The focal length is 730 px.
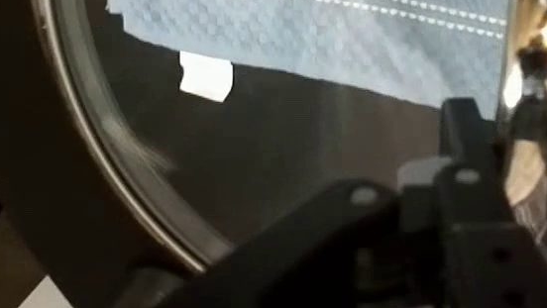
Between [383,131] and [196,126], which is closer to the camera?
[383,131]

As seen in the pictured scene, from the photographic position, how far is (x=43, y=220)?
0.643m

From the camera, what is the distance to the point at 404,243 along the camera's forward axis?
0.121 meters

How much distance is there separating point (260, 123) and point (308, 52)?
0.069 m

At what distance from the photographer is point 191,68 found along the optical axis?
0.471 metres

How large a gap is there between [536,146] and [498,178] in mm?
22

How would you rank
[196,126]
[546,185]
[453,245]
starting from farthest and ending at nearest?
[196,126]
[546,185]
[453,245]

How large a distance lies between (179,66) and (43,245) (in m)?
0.268

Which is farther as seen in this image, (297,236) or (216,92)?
(216,92)

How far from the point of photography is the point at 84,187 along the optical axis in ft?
1.957

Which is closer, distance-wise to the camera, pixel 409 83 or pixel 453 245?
pixel 453 245

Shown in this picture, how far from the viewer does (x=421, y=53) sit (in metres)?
0.397

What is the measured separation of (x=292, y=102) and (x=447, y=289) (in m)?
0.346

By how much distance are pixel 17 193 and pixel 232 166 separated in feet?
0.724

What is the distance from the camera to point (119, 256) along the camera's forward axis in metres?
0.636

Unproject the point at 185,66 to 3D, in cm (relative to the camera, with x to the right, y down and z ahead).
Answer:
(-5.5, -5.6, 47.1)

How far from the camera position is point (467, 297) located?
0.298ft

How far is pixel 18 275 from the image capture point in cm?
208.6

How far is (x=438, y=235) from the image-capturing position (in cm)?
12.1

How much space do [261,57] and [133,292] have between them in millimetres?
263

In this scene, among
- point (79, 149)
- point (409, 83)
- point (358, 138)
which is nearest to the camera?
point (409, 83)

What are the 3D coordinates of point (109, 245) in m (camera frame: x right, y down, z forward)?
(-0.131, 0.073, 0.629)

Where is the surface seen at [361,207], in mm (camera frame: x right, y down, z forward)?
(14, 9, 117)
